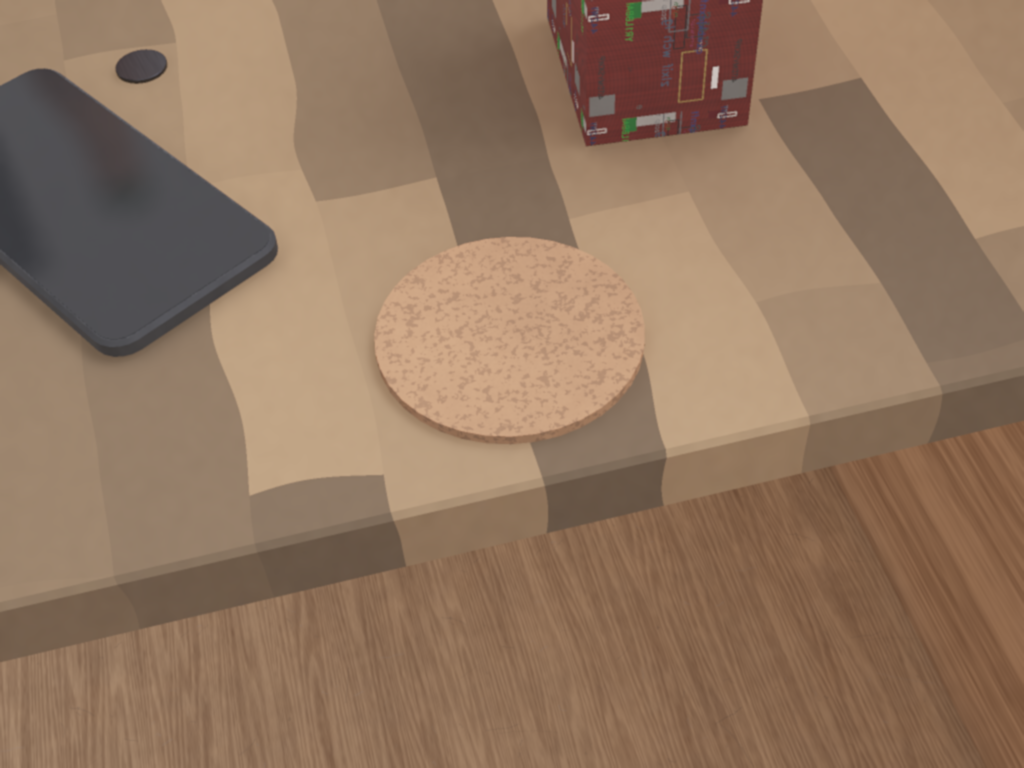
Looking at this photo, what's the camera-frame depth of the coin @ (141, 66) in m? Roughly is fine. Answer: Roughly 0.57 m from the viewpoint.
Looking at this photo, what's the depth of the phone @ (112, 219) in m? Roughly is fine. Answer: Roughly 0.50 m from the viewpoint.
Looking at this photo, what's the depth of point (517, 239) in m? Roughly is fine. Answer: Roughly 0.49 m from the viewpoint.
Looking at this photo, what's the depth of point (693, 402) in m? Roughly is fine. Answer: Roughly 0.44 m from the viewpoint.
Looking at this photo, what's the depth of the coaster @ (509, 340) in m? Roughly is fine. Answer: Roughly 0.46 m from the viewpoint.
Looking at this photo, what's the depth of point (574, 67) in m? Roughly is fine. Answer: Roughly 0.53 m from the viewpoint.
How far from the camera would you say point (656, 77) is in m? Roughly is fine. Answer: Roughly 0.51 m from the viewpoint.
